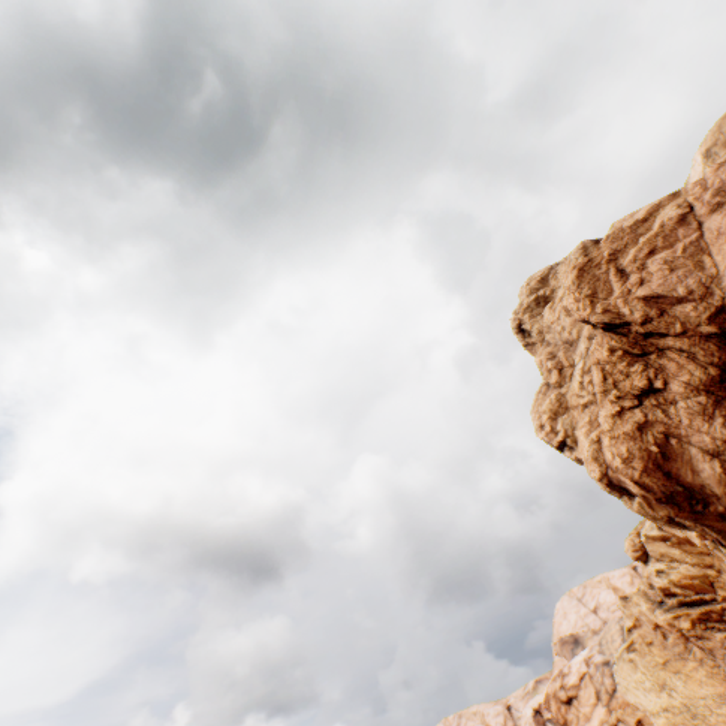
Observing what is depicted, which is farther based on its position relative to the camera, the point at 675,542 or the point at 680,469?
the point at 675,542

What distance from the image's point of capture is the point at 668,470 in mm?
18991

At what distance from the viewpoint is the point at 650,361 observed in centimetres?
1939

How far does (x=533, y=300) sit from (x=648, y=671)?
5503 cm

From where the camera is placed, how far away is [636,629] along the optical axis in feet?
209

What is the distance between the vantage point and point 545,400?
26.6 meters

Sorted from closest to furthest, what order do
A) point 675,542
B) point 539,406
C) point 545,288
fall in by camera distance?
1. point 539,406
2. point 545,288
3. point 675,542

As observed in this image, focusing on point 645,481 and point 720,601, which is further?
point 720,601

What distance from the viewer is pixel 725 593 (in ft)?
167

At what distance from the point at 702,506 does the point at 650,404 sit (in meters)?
3.91

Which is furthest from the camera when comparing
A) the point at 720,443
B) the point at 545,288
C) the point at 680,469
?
the point at 545,288

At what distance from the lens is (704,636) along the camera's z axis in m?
53.9

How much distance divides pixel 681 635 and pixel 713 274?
55639mm

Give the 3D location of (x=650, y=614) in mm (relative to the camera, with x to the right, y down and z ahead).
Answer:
(33642, 28858, 60000)

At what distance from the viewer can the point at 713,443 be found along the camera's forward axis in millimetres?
17689

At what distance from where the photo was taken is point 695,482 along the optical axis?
18538 millimetres

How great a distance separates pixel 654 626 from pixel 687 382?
57.6 metres

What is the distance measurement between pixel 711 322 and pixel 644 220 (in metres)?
5.47

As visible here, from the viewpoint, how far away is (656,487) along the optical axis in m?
19.3

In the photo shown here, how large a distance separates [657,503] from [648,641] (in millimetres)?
57056

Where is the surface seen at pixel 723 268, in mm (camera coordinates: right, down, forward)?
(12322, -3296, 17032)

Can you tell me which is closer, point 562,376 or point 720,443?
point 720,443

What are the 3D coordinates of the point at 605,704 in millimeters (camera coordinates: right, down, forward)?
(36545, 50540, 77437)
